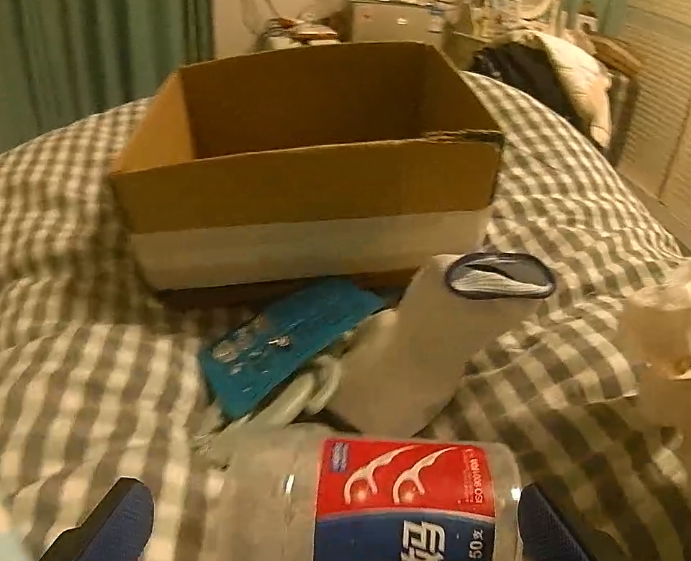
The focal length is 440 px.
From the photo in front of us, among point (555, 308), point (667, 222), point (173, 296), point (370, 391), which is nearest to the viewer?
point (370, 391)

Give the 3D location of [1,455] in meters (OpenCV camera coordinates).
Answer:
(-0.144, 0.065, 0.131)

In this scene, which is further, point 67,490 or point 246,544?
point 67,490

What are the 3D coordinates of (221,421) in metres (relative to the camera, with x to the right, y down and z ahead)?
(-0.063, 0.070, 0.210)

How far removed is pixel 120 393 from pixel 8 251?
0.189 m

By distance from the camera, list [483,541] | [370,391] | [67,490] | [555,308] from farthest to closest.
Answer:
[555,308] → [370,391] → [67,490] → [483,541]

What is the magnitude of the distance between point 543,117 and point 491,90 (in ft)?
0.196

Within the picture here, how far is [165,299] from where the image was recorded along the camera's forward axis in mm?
276

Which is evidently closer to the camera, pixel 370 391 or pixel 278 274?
pixel 370 391

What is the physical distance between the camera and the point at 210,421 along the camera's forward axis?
209 millimetres

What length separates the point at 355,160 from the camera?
0.720ft

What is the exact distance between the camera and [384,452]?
0.404 ft

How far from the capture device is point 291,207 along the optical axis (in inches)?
9.25

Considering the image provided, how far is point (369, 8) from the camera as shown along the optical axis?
157.7 centimetres

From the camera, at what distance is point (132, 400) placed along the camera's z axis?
0.190 meters

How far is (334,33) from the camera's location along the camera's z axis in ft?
5.205

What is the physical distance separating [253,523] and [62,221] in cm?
30.3

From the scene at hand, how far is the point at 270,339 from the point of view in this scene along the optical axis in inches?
9.39

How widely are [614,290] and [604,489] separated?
153 mm

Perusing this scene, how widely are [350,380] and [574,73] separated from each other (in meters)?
1.232

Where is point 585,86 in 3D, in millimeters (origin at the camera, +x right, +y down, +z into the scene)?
(669, -578, 1039)

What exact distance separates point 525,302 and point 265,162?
0.143 meters

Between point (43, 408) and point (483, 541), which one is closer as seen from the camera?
point (483, 541)
